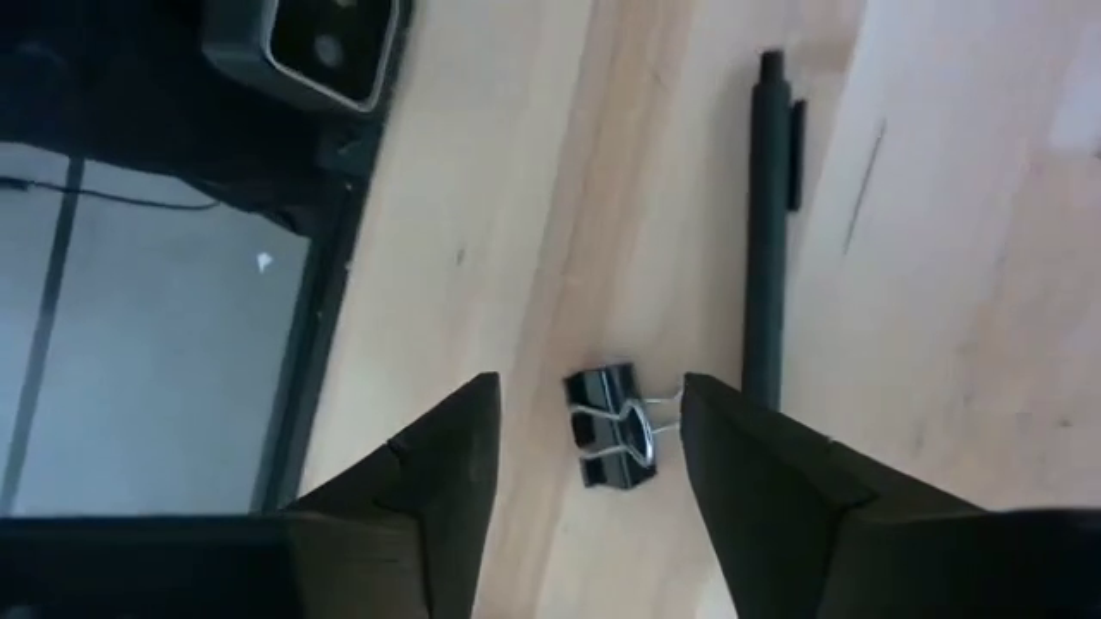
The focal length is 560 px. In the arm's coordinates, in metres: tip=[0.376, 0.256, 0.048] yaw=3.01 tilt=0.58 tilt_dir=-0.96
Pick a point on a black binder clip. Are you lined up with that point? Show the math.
Black binder clip: pixel (616, 432)
Where the gripper would land: (661, 380)
Error right in the image ~ -0.010 m
Error up in the image ~ -0.014 m
Image right, in the arm's axes = (cos(yaw), sin(yaw)) = (cos(3.01), sin(3.01)) = (-0.991, 0.131)
Image up, in the arm's axes = (-sin(yaw), cos(yaw)) = (-0.131, -0.991)
Move = error right * image right + error up * image up = -0.010 * (-0.991, 0.131) + (-0.014) * (-0.131, -0.991) = (0.012, 0.013) m
New position = tip + move = (0.376, 0.256) + (0.012, 0.013) = (0.388, 0.269) m
Length of the move = sqrt(0.012**2 + 0.013**2) = 0.018 m
Lined up (within 0.02 m)? 0.018 < 0.02, so yes
